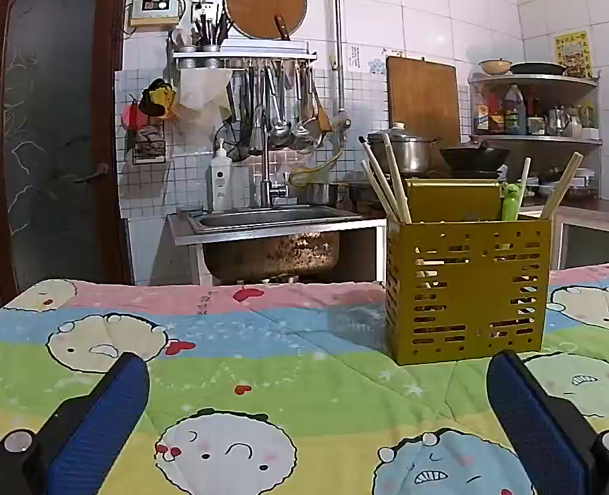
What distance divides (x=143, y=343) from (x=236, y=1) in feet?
5.181

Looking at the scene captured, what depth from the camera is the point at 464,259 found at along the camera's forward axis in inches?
13.45

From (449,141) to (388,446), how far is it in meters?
1.968

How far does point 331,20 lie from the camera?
1.670 m

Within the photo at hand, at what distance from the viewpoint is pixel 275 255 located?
1238 millimetres

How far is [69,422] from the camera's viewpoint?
71 millimetres

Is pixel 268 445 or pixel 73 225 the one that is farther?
pixel 73 225

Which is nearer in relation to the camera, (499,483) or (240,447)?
(499,483)

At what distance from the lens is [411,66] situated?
1838 millimetres

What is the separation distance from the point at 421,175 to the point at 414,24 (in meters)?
0.931

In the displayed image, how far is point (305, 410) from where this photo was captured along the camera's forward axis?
29.3 centimetres

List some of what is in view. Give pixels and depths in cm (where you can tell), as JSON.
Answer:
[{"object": "rack", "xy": [249, 58], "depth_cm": 153.0}, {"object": "green utensil", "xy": [511, 202], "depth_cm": 39.1}, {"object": "steel sink", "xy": [274, 219]}, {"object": "table", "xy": [289, 403], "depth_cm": 30.3}, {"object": "dark wooden door", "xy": [55, 121], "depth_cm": 137.5}, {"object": "mustard-yellow slotted utensil holder", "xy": [465, 288], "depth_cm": 34.5}]

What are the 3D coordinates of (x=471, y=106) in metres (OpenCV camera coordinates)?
(0.901, -0.764, 2.020)

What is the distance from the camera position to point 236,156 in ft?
5.233

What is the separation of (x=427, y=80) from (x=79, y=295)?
6.160ft

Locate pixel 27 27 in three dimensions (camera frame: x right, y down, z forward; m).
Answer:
(-1.156, -0.897, 1.238)

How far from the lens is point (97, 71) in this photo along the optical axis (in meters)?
1.385

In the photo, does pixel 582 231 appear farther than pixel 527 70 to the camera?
No
